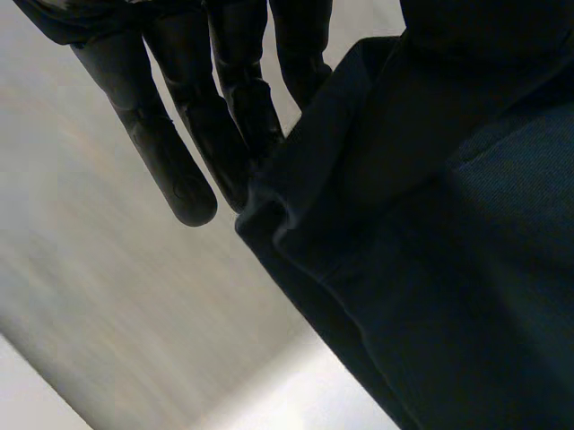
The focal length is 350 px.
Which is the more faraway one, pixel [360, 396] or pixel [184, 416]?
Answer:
pixel [184, 416]
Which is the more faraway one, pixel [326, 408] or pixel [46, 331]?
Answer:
pixel [46, 331]
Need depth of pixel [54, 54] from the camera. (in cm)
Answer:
50.3
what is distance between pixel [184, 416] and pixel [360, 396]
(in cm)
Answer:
31.8
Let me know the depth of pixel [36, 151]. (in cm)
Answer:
51.2
